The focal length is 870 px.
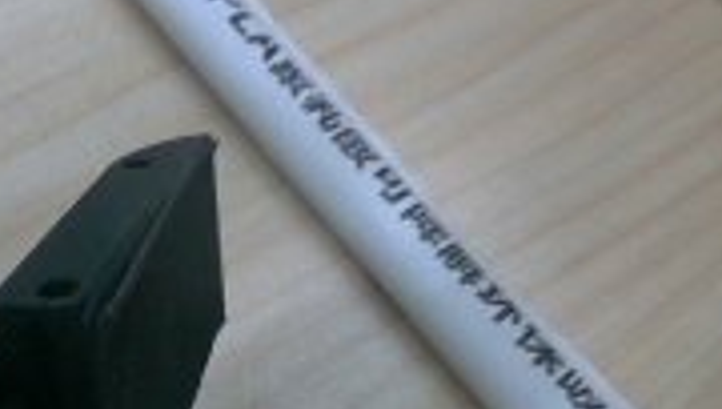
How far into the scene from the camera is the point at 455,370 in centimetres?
13.1

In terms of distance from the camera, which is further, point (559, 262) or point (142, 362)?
point (559, 262)

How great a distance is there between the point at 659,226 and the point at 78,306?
0.350ft

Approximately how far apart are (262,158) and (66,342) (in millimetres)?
82

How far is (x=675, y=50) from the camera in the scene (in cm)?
16.3

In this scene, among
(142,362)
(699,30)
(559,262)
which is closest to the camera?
(142,362)

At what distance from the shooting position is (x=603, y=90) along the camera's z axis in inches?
6.22

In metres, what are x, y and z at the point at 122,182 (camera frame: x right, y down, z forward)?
(-0.024, -0.002, 0.089)

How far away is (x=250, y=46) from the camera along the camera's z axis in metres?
0.15

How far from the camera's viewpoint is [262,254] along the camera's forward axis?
14.1 cm

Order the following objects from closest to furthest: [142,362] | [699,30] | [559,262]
[142,362]
[559,262]
[699,30]

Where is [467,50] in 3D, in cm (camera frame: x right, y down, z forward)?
(2.0, -2.9, 16.0)

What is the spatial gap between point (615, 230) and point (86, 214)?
0.09 m

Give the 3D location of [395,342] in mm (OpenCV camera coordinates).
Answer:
(5, 21, 136)

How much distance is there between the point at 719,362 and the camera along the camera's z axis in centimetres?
13.7

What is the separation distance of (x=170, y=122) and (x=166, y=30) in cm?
1.8

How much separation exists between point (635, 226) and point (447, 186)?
0.03m

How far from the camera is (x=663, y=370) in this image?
0.14 metres

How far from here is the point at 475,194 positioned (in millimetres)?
148

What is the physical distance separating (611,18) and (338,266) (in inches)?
2.92

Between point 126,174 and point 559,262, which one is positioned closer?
point 126,174

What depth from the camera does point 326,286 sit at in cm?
14.0
